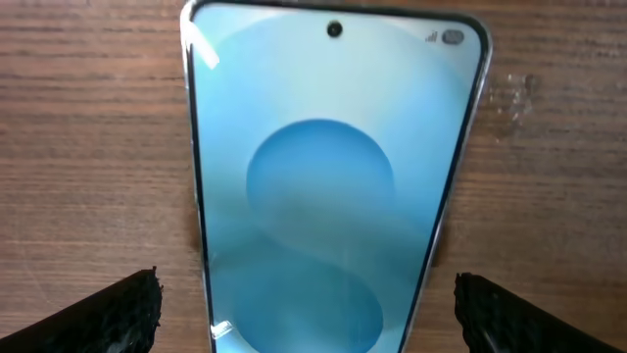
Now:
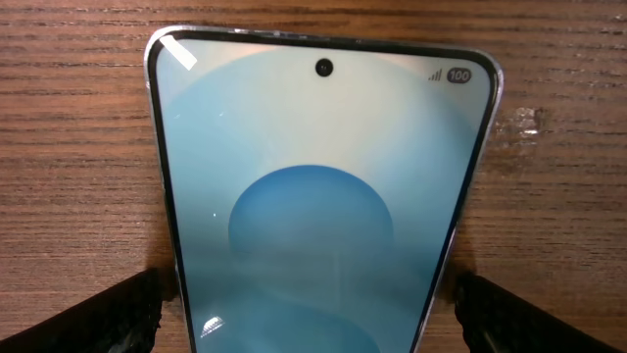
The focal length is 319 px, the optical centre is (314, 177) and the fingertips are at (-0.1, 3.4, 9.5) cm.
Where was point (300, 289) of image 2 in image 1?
[308, 242]
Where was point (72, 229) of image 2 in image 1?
[109, 183]
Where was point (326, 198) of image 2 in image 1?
[333, 153]
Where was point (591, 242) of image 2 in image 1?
[584, 209]
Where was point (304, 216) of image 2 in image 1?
[313, 169]
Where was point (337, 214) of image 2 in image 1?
[343, 169]
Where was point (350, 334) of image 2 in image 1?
[353, 288]
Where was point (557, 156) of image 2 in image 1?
[549, 121]
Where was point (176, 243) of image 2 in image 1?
[199, 194]
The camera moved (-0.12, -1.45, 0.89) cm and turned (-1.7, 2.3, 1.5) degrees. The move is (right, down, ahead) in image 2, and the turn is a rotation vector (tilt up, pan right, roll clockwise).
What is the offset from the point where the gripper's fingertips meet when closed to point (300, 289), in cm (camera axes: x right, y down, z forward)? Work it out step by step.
In image 1: (308, 242)
Lens distortion: small
Without the rotation = (308, 242) rotated by (1.7, -2.3, -1.5) degrees = (297, 233)
Disparity in y = 233 - 289 = -56 px
Pixels from centre = 233 - 177 = 56 px
Depth = (focal length * move down - pixels from centre * move ahead) / disparity = (319 * (-1.45) - 56 * 0.89) / (-56) = (-462.55 - 49.84) / (-56) = -512.39 / (-56) = 9.1 cm
Right of the camera = (x - centre x) * depth / focal length = (300 - 314) * 9.1 / 319 = -0.4 cm
Down from the camera = (y - centre y) * depth / focal length = (289 - 177) * 9.1 / 319 = 3.2 cm
Offset = (right, down, depth) - fingertips = (-0.4, 3.2, 9.1) - (-0.1, 3.4, 9.5) = (-0.3, -0.2, -0.4) cm
Between the fingers? yes
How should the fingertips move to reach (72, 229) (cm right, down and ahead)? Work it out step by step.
In image 1: (109, 183)
Lens distortion: small
Without the rotation = (109, 183) rotated by (1.7, -2.3, -1.5) degrees = (91, 179)
Disparity in y = 179 - 229 = -50 px
Pixels from centre = 179 - 177 = 2 px
Depth = (focal length * move down - pixels from centre * move ahead) / disparity = (319 * (-1.45) - 2 * 0.89) / (-50) = (-462.55 - 1.78) / (-50) = -464.33 / (-50) = 9.3 cm
Right of the camera = (x - centre x) * depth / focal length = (72 - 314) * 9.3 / 319 = -7.1 cm
Down from the camera = (y - centre y) * depth / focal length = (229 - 177) * 9.3 / 319 = 1.5 cm
Offset = (right, down, depth) - fingertips = (-7.1, 1.5, 9.3) - (-0.1, 3.4, 9.5) = (-7.0, -1.9, -0.2) cm
Between the fingers? no
